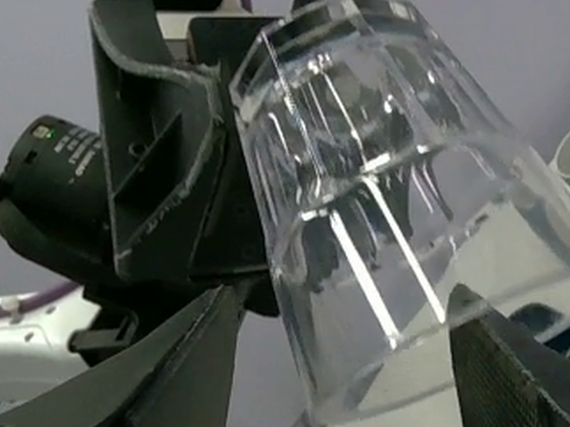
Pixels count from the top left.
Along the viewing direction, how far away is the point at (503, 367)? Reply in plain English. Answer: In this image, the depth of the point at (503, 367) is roughly 9.6cm.
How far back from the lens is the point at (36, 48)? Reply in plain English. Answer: The estimated depth of the point at (36, 48) from the camera is 71.5cm.
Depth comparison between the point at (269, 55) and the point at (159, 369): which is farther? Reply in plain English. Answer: Checking the point at (269, 55) against the point at (159, 369), the farther from the camera turns out to be the point at (269, 55).
